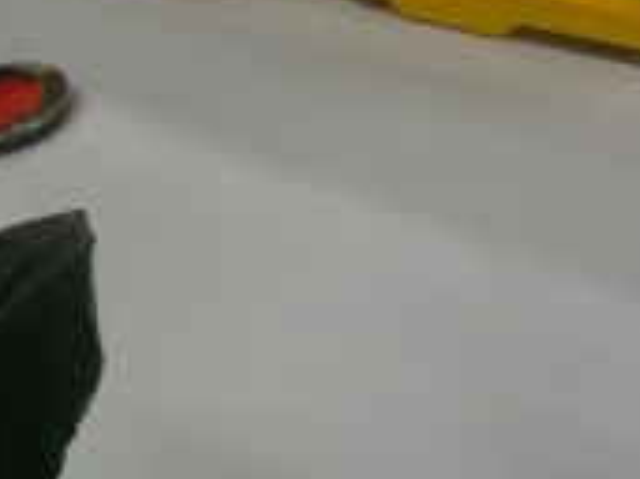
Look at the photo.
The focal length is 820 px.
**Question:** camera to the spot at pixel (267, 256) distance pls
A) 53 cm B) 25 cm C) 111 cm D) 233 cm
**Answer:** B

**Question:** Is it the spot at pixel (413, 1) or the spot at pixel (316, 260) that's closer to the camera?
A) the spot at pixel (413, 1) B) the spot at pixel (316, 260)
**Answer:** B

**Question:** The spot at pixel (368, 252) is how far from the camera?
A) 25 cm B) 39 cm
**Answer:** A

